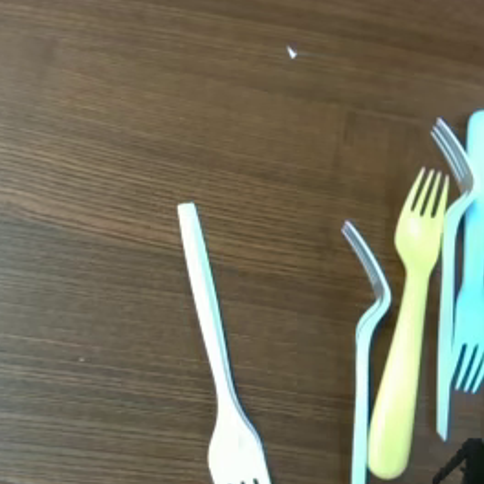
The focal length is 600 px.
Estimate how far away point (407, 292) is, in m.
0.306
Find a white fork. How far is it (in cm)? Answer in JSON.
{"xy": [239, 468], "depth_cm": 27.8}
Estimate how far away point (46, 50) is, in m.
0.317
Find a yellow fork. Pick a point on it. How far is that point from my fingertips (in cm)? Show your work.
Where the fingertips would meet: at (174, 467), depth ~ 9.5 cm
Yellow fork: at (422, 217), depth ~ 31.8 cm
Ahead = object depth - fingertip depth = 31.8 - 9.5 = 22.3 cm
Right of the fingertips ~ 13.1 cm
Down from the fingertips ~ -5.5 cm
Distance = sqrt(ahead**2 + right**2 + down**2) = sqrt(22.3**2 + 13.1**2 + (-5.5)**2) = 26.4 cm
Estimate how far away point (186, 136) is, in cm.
31.7
